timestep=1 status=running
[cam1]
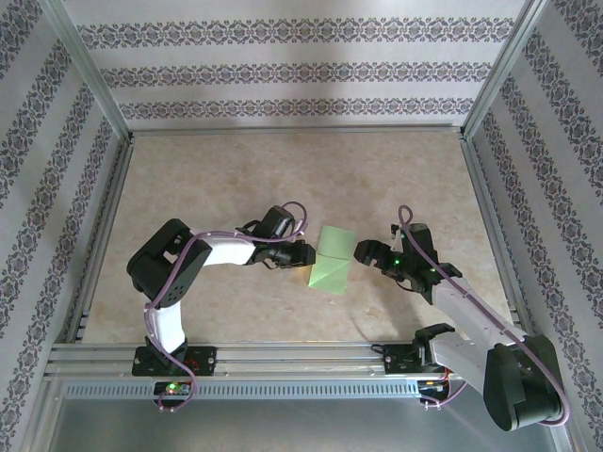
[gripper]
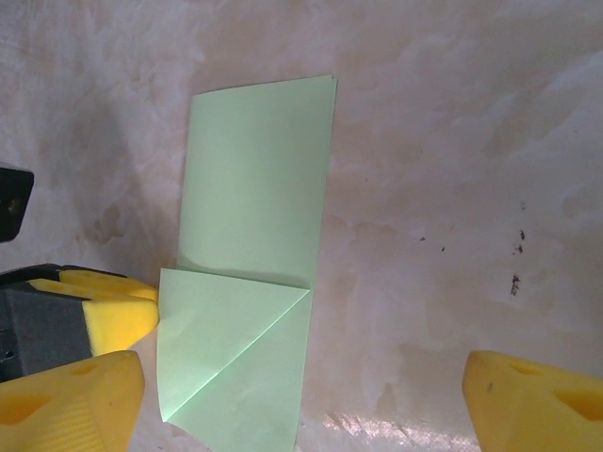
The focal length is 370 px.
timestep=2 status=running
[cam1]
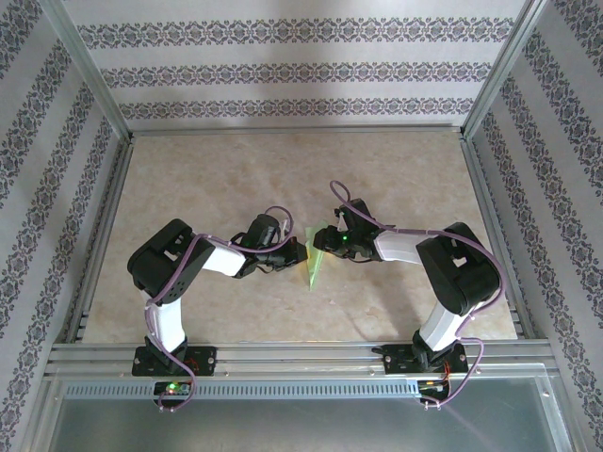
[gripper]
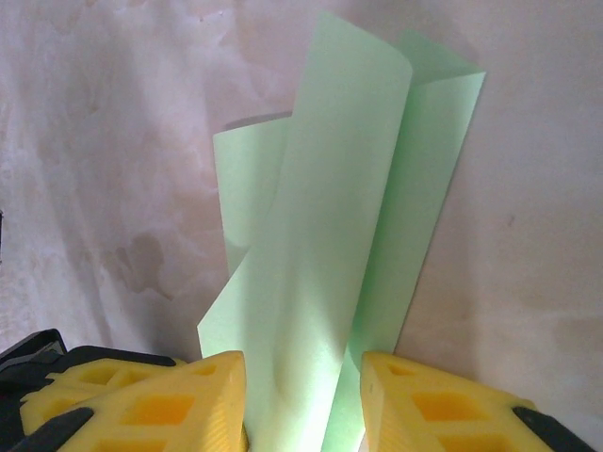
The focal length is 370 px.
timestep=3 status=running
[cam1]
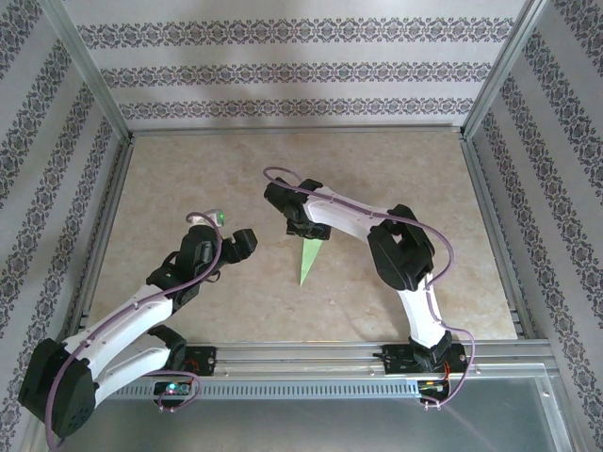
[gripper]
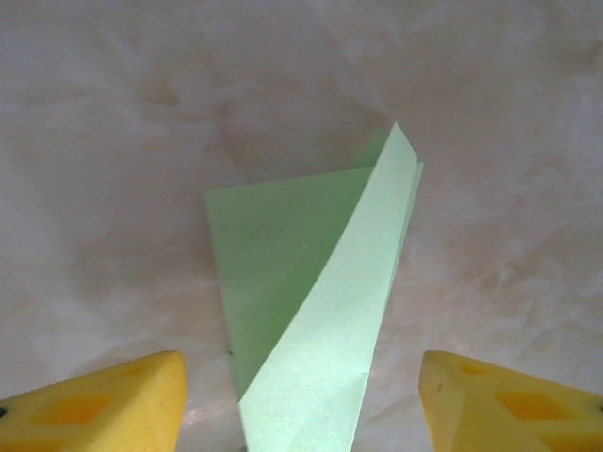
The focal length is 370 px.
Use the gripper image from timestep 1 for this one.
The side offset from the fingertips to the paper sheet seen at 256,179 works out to 2 centimeters to the left.
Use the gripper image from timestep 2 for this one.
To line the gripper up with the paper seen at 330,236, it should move 1 centimeter to the right and 3 centimeters up.
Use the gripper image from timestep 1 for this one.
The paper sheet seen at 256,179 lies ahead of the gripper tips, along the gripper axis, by 11 centimeters.
